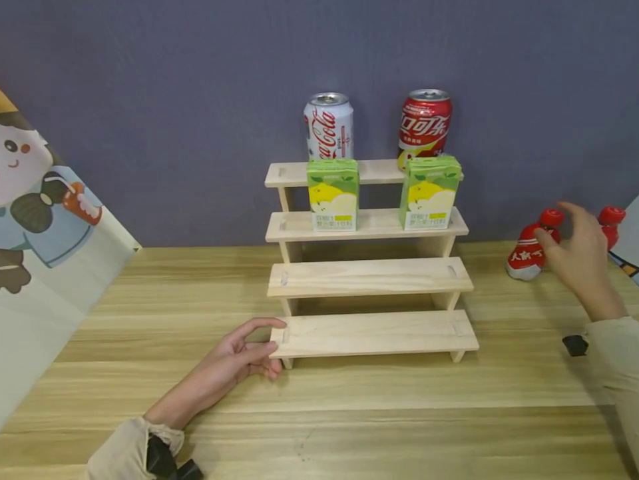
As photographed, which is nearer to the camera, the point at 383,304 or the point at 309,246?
the point at 383,304

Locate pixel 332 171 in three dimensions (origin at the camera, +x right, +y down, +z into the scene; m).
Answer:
(0.017, -0.094, 0.387)

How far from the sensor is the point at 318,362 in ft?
1.54

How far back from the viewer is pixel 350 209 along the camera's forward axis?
420mm

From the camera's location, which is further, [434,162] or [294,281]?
[294,281]

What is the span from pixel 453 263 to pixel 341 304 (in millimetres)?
212

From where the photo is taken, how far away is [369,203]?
0.58 metres

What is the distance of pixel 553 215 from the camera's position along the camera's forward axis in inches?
18.53

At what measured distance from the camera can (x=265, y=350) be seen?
1.416ft

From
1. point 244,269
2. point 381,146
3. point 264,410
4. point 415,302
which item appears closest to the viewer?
point 264,410

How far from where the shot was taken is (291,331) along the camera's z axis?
0.46 metres

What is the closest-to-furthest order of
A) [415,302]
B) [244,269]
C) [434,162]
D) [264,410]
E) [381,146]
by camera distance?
[434,162]
[264,410]
[381,146]
[415,302]
[244,269]

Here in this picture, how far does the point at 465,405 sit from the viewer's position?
401 mm

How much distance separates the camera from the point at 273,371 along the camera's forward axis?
430mm

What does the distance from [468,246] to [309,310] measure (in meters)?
0.37

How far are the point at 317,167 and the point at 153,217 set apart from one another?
415 millimetres

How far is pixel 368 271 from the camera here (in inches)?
17.96

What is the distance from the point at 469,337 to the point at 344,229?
0.808 ft

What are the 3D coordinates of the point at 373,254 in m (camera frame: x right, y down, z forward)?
(0.118, 0.036, 0.672)

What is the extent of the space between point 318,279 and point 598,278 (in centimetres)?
36.3

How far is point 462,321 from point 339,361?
0.20 metres

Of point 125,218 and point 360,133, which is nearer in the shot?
point 360,133

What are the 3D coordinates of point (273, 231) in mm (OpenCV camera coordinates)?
(-67, -14, 464)
